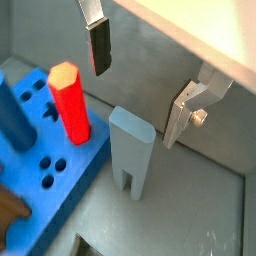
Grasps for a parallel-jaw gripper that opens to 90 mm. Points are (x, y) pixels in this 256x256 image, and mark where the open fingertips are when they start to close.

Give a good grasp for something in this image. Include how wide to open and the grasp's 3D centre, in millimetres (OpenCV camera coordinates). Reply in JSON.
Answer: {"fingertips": [[105, 139], [156, 145]], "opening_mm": 63, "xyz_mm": [8, 14, 195]}

